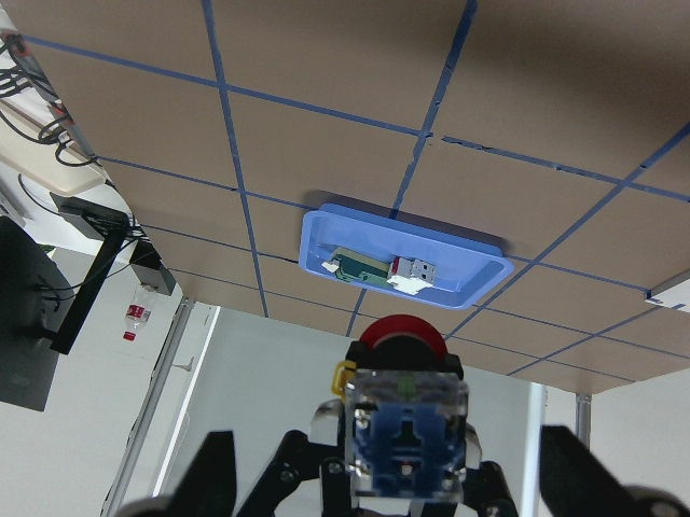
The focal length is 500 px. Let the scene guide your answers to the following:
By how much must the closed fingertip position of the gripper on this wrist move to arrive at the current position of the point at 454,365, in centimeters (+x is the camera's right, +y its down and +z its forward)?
(2.7, -2.0, 2.3)

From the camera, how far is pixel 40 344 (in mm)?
1097

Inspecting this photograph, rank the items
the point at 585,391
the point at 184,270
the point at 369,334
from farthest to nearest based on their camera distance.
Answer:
the point at 585,391, the point at 184,270, the point at 369,334

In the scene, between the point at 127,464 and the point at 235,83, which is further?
the point at 127,464

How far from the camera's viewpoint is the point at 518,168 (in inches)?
23.13

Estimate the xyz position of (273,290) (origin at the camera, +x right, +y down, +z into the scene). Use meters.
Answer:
(-0.188, 0.085, 1.197)

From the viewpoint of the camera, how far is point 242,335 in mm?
1841

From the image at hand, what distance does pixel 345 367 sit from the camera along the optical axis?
0.184 metres

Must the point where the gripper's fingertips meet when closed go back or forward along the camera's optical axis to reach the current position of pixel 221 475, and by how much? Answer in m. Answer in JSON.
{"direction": "back", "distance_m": 0.031}

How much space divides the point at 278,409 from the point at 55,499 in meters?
0.869

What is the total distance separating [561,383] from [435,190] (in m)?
0.997

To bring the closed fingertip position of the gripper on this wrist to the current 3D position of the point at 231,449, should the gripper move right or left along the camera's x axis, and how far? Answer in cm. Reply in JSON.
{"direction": "left", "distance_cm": 4.5}

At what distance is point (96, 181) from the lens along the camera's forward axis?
3.195 feet

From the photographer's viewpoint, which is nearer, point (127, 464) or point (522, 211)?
point (522, 211)

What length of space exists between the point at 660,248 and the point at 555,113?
31.1cm

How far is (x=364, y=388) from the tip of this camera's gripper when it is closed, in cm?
1.8

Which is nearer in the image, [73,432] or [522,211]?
[522,211]

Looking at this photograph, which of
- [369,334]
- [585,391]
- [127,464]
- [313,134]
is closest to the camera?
[369,334]

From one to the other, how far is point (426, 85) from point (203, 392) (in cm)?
158.2

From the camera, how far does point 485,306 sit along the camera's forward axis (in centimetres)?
100.1

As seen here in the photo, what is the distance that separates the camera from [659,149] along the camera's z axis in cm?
51.1

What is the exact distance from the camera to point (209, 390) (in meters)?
1.799

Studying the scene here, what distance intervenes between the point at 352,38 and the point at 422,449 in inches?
16.04

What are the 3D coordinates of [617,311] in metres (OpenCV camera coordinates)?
(0.478, 0.102, 0.895)

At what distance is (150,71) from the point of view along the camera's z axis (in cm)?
56.9

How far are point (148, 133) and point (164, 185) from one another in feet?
0.484

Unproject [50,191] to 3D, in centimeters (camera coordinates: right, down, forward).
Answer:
(-63.8, -13.5, 105.2)
